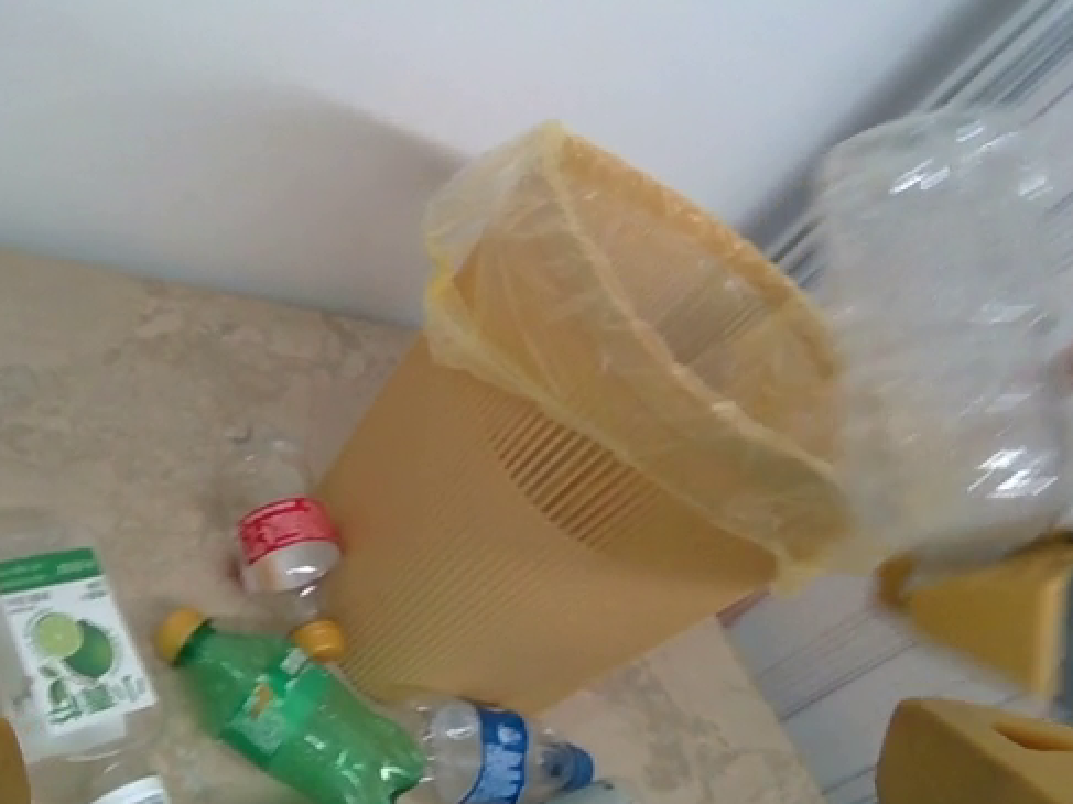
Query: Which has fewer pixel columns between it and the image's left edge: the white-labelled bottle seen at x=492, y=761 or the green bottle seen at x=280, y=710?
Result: The green bottle.
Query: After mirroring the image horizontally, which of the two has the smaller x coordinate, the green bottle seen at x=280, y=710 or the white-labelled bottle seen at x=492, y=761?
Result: The white-labelled bottle.
